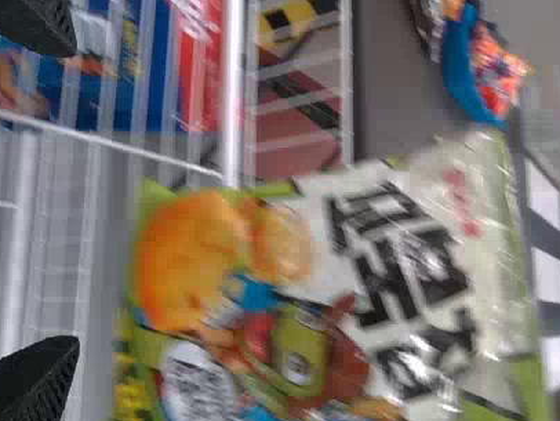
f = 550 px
Along the camera's viewing axis, pixel x=555, y=40 is 1688 mm out.
The depth at pixel x=217, y=389 is 263 mm.
Along the camera's viewing axis, pixel x=28, y=75 is 364 mm out.
Between pixel x=108, y=102 and pixel x=360, y=414, the one lying at greater depth is pixel x=108, y=102.
The actual distance between pixel x=555, y=40 and pixel x=108, y=102 is close to 1714 mm.
